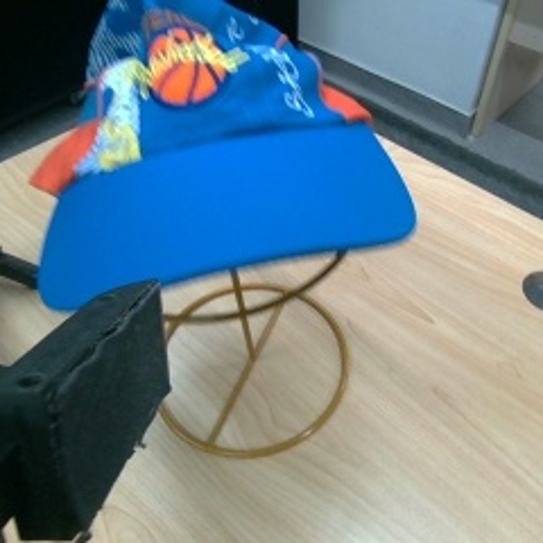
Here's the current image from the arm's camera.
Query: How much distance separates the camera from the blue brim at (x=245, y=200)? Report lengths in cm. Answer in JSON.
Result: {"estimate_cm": 17.0}
